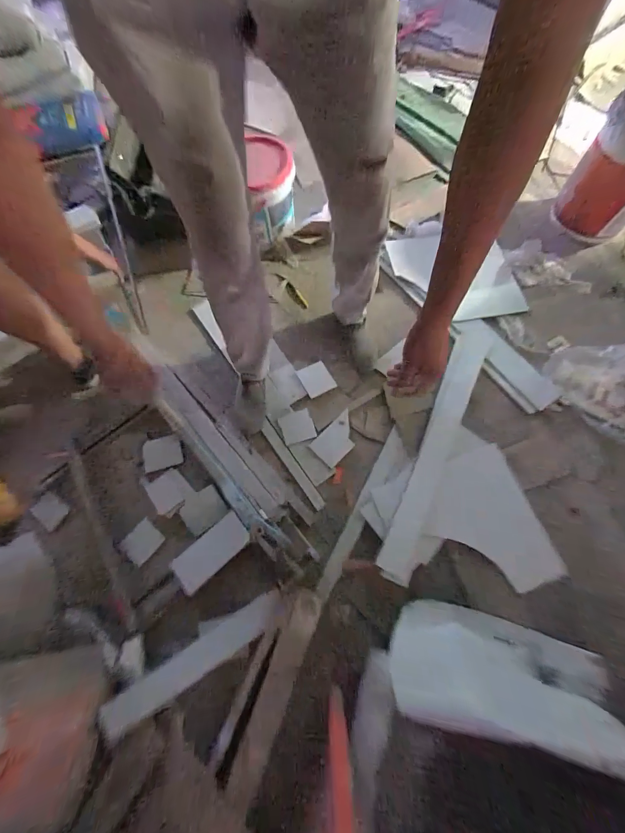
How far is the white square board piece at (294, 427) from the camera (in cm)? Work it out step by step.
Opposite edges: (281, 432), (313, 421)
Real size ≈ 10.7 cm
Size in the image = √((313 − 281)² + (432 − 421)²) = 34 px
Focal length ≈ 320 px
Depth = focal length × real size ÷ size in the image = 320 × 10.7 ÷ 34 = 100.7 cm
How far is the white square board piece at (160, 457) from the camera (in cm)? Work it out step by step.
Opposite edges: (142, 458), (182, 449)
Real size ≈ 13.1 cm
Size in the image = √((182 − 142)² + (458 − 449)²) = 41 px
Depth = focal length × real size ÷ size in the image = 320 × 13.1 ÷ 41 = 102.2 cm
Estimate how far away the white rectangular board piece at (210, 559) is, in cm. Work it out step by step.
Opposite edges: (178, 582), (242, 524)
Real size ≈ 23.2 cm
Size in the image = √((242 − 178)² + (582 − 524)²) = 86 px
Depth = focal length × real size ÷ size in the image = 320 × 23.2 ÷ 86 = 86.3 cm
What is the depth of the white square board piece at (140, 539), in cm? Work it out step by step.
Opposite edges: (157, 528), (127, 558)
Real size ≈ 12.0 cm
Size in the image = √((157 − 127)² + (558 − 528)²) = 42 px
Depth = focal length × real size ÷ size in the image = 320 × 12.0 ÷ 42 = 91.4 cm
